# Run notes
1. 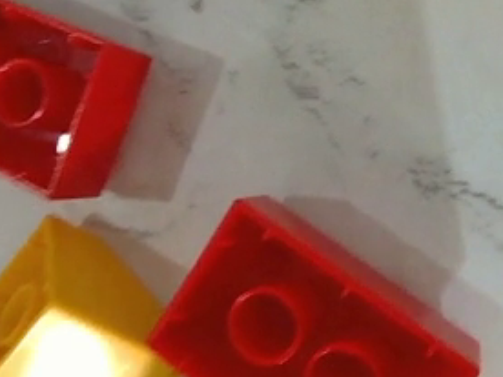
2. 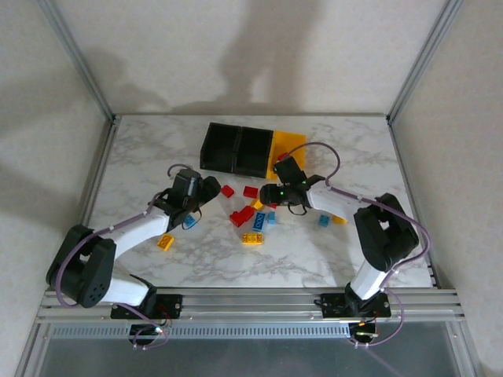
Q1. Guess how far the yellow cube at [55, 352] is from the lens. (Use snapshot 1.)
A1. Around 5.1 inches.

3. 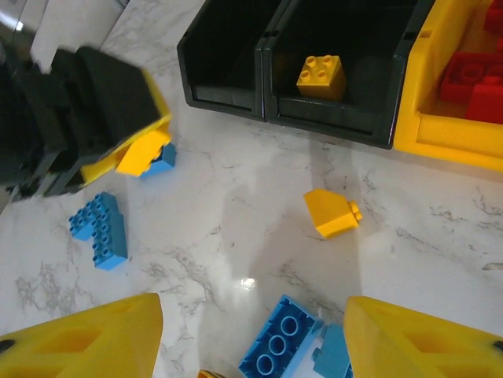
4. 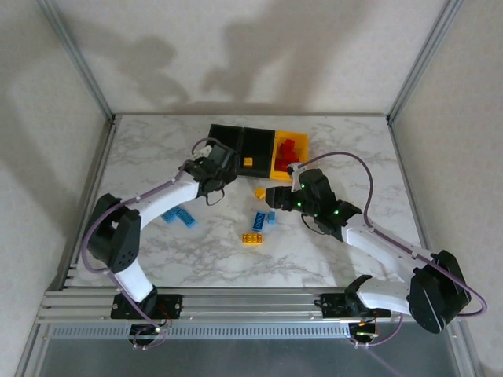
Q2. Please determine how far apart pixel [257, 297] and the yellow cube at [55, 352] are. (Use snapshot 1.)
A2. Around 1.5 inches.

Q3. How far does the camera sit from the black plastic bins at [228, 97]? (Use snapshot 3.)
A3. Around 12.9 inches.

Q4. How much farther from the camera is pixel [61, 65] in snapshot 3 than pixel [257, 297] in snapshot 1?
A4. 1.7 inches.

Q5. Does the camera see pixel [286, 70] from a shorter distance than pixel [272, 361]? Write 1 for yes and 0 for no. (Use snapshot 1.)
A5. 0

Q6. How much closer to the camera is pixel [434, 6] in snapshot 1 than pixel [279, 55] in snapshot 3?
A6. 5.5 inches.

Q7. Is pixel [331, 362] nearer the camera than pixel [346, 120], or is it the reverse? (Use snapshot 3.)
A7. Pixel [331, 362].

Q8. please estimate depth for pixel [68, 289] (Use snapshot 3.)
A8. Around 15.1 inches.

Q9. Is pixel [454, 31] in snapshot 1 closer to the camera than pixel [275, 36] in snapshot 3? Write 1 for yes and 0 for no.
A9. 1

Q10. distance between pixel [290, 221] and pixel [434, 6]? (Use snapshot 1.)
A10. Around 1.9 inches.

